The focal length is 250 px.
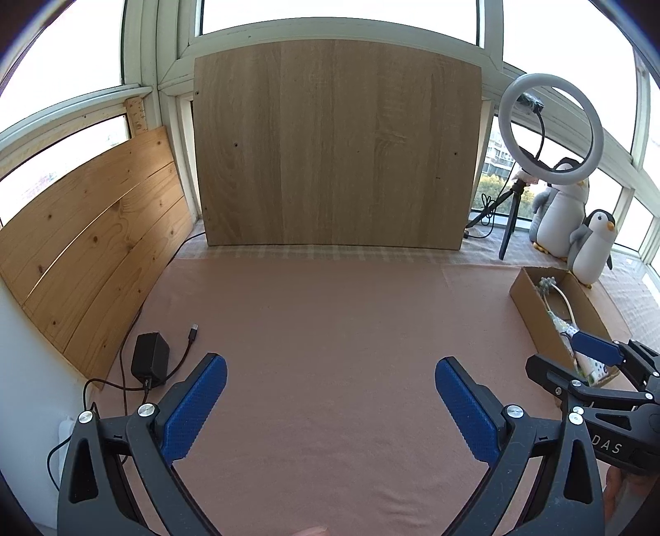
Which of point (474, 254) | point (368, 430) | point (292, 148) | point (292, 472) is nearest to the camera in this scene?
point (292, 472)

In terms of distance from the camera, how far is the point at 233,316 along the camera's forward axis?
37.9cm

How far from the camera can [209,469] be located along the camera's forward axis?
0.204 m

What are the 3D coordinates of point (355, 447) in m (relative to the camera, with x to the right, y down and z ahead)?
(0.030, 0.190, 0.238)

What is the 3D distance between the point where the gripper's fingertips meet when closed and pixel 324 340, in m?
0.225

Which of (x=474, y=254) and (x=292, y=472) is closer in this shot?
(x=292, y=472)

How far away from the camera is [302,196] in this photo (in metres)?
0.473

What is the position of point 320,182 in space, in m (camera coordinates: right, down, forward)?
(-0.016, -0.185, 0.461)

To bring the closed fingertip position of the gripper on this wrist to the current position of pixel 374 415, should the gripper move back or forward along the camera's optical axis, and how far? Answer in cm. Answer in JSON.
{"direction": "forward", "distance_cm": 13.7}

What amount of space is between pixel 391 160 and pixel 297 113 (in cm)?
19.5

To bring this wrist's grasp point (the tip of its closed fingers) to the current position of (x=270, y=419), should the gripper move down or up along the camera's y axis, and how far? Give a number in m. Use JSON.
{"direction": "down", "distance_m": 0.133}

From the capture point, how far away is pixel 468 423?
0.230 feet

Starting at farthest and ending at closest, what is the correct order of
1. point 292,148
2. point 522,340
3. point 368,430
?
1. point 292,148
2. point 522,340
3. point 368,430

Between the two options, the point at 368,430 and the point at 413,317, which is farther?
the point at 413,317

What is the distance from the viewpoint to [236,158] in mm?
425

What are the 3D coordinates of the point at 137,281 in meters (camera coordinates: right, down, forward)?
(-0.337, 0.006, 0.355)

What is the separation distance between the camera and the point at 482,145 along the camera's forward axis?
1.465 feet

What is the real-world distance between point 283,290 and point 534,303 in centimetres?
45.3

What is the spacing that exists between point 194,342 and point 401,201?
0.445 meters

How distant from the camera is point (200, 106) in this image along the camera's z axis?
1.189 ft

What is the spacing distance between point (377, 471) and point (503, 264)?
504 mm

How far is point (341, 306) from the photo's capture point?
1.310ft

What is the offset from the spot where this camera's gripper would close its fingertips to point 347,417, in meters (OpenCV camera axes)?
(0.023, 0.130, 0.136)

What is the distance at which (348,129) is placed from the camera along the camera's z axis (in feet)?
1.336

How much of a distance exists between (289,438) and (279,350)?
12.6 centimetres

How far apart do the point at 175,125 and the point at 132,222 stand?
25.9cm
